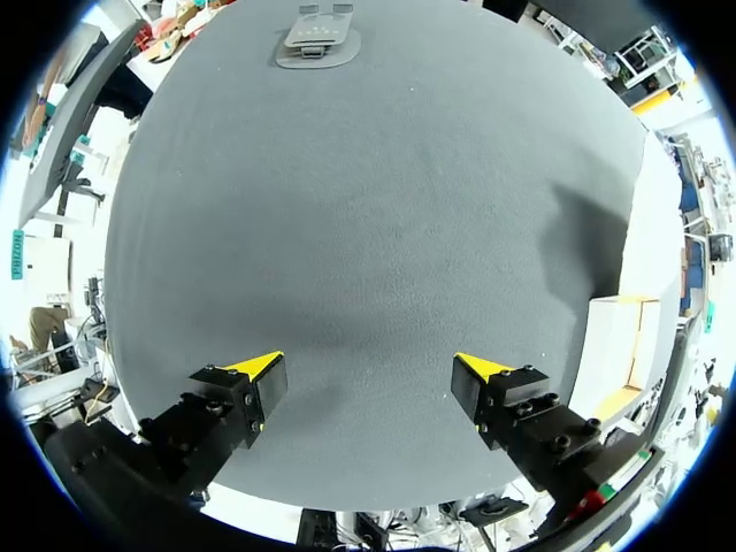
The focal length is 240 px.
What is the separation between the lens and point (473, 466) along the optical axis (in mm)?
164

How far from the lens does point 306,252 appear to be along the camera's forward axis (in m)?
0.159

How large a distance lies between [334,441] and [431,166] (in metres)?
0.227

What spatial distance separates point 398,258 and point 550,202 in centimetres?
15.7

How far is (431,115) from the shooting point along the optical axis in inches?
6.56

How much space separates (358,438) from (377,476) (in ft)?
0.177

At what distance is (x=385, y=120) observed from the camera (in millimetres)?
164

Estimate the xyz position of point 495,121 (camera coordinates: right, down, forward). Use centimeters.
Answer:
(11.5, -13.7, 17.1)

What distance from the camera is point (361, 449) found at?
0.520 feet

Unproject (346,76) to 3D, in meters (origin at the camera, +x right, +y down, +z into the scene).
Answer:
(-0.020, -0.170, 0.163)

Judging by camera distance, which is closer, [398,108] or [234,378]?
[234,378]

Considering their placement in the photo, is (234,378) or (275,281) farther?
(275,281)

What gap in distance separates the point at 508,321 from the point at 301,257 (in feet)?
0.537

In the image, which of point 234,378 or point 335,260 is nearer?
point 234,378

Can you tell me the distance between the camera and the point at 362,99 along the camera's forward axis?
0.163 metres

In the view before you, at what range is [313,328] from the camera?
6.23 inches

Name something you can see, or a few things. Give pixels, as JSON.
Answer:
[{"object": "grey stand", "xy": [319, 35]}]

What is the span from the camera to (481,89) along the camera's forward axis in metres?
0.171
